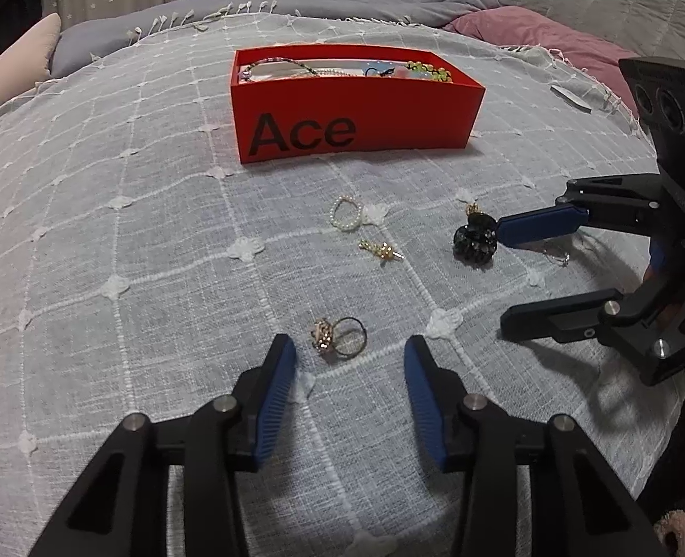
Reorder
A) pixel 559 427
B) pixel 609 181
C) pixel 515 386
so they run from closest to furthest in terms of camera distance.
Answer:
pixel 559 427 < pixel 515 386 < pixel 609 181

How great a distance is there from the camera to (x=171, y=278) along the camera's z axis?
133 millimetres

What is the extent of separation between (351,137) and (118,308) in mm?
176

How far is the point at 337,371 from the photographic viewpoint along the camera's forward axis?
0.12 m

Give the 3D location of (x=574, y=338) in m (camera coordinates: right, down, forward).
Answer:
(0.093, 0.025, 0.099)

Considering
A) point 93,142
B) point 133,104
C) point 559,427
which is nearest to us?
point 559,427

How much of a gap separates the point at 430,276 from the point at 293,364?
2.99 inches

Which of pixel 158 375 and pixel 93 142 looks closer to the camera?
pixel 158 375

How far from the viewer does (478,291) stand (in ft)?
0.47

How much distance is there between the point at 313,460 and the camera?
0.10 metres

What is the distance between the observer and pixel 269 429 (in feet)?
0.26

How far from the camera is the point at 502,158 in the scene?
0.732ft

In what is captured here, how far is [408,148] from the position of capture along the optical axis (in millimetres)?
216

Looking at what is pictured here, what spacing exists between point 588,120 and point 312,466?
0.63 metres

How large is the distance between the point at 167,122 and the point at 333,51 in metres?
0.16

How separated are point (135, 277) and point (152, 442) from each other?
96mm

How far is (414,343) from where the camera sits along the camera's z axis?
113 millimetres

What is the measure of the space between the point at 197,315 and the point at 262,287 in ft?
0.10

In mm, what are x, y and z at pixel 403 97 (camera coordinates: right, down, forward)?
(40, -119, 178)

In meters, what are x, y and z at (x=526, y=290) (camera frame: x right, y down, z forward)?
(0.098, 0.007, 0.145)

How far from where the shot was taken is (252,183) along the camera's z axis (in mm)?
177

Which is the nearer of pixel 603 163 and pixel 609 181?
pixel 609 181

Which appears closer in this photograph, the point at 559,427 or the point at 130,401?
the point at 559,427
